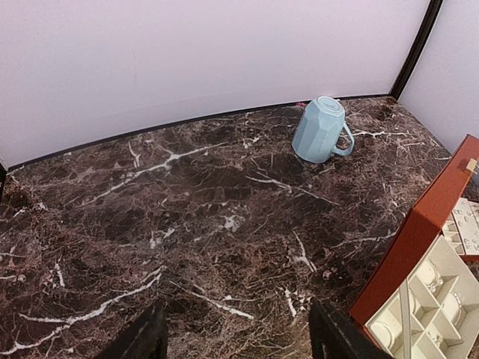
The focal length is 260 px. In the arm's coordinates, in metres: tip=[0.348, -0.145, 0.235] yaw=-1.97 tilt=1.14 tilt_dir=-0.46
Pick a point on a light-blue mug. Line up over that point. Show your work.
Light-blue mug: pixel (322, 125)
Spot straight below the gripper: (215, 348)
Error right in the picture ≈ 0.164 m
Error up in the picture ≈ 0.321 m
Picture right, in the arm's axes = (cos(yaw), sin(yaw)) = (cos(-1.97), sin(-1.97)) = (-0.389, -0.921)
Picture up, in the arm's axes = (-sin(yaw), cos(yaw)) = (0.921, -0.389)
Move = error right × picture right + error up × picture up = 0.164 × (-0.389, -0.921) + 0.321 × (0.921, -0.389) = (0.232, -0.276) m
New position = tip + move = (0.348, -0.145) + (0.232, -0.276) = (0.580, -0.421) m
Length of the move = √(0.232² + (-0.276)²) = 0.361 m
Lined up to begin with (within 0.02 m)? 0.361 ≥ 0.02, so no
